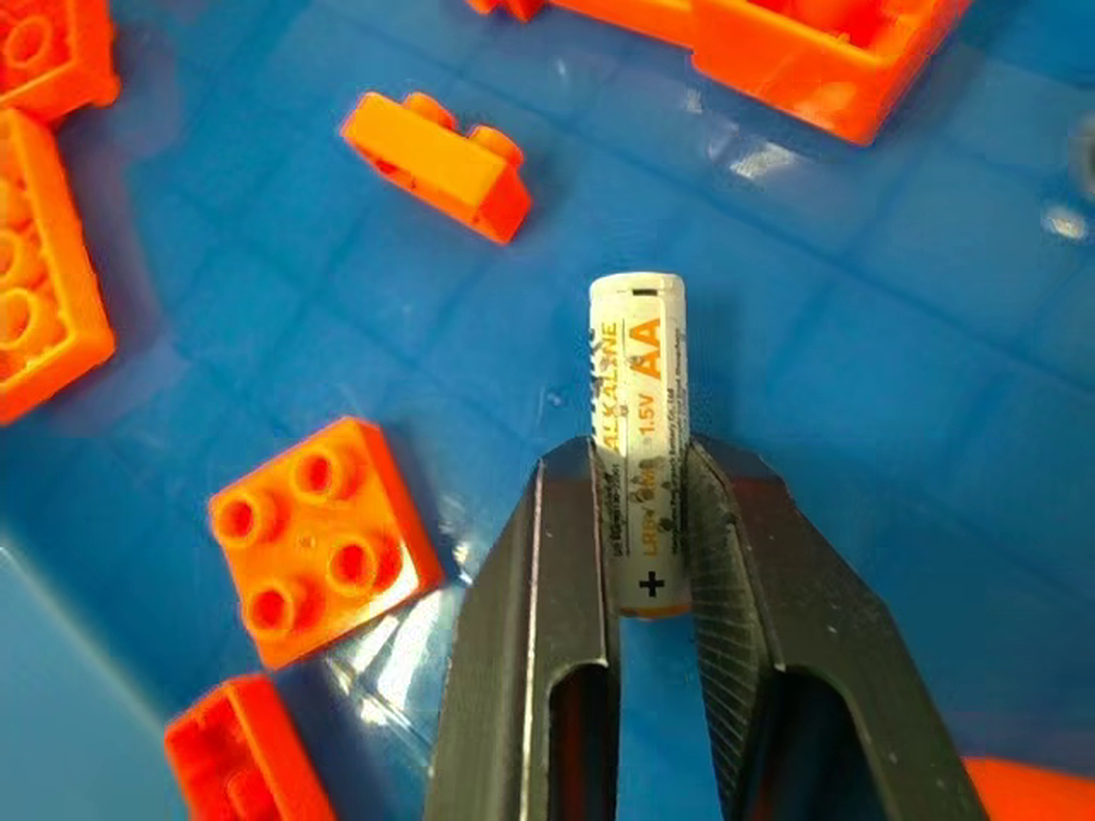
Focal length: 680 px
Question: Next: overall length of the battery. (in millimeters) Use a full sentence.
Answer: The real-world length of the battery comes to approximately 50 mm.

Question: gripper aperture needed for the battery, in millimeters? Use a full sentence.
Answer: The battery is approximately 13 mm in width.

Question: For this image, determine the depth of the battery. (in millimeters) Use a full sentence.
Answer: Looking through the camera, the battery is about 101 mm away.

